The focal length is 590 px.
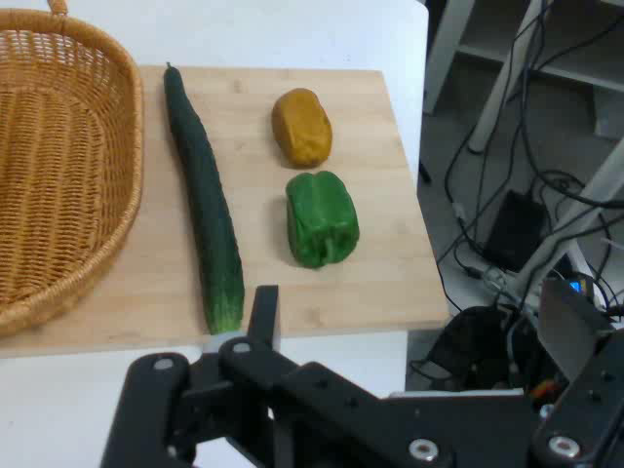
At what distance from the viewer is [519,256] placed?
1300 millimetres

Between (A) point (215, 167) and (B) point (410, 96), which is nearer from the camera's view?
(A) point (215, 167)

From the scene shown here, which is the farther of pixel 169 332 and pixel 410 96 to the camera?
pixel 410 96

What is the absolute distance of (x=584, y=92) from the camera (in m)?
1.712

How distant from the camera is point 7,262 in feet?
1.743

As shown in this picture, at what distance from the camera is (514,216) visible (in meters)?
1.366

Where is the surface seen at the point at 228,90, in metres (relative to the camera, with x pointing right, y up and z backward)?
(-0.101, 0.172, -0.709)

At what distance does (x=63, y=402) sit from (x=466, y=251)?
1.022 metres

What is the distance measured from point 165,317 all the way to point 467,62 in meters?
1.471

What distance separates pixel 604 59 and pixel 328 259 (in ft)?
3.808

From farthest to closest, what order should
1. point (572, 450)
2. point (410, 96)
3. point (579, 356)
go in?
point (410, 96)
point (579, 356)
point (572, 450)

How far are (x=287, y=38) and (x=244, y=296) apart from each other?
1.370 ft

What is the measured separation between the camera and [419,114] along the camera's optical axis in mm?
746

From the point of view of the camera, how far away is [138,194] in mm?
510

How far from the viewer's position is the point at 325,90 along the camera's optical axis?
732 millimetres

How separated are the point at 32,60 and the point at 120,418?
652 millimetres

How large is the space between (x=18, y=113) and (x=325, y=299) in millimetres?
383

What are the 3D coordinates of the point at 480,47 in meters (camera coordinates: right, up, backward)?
(0.391, 0.435, -1.388)

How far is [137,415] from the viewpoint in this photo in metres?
0.110

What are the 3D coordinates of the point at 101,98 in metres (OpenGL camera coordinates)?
(-0.231, 0.148, -0.651)

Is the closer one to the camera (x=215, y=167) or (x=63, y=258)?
(x=63, y=258)

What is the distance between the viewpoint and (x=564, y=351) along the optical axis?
16.8 centimetres

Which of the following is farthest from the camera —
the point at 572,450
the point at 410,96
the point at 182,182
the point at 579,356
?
the point at 410,96
